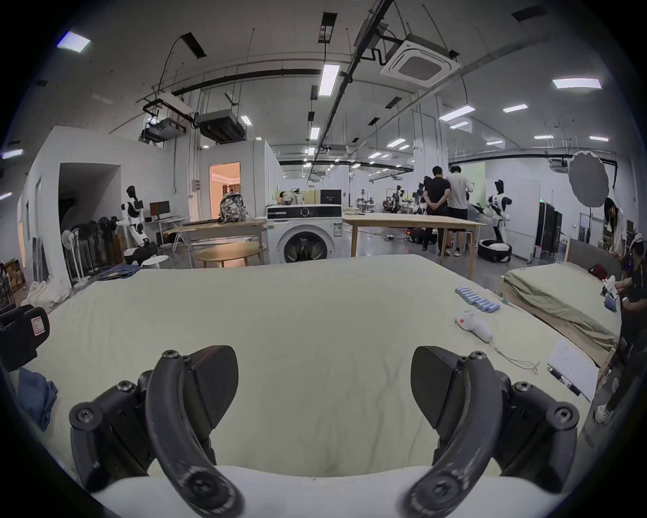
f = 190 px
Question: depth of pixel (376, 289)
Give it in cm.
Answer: 68.1

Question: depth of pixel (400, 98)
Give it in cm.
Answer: 531.8

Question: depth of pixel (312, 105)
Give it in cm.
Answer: 625.7

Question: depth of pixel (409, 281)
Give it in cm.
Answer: 73.7

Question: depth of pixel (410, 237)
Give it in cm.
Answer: 415.2

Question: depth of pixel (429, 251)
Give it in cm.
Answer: 342.1

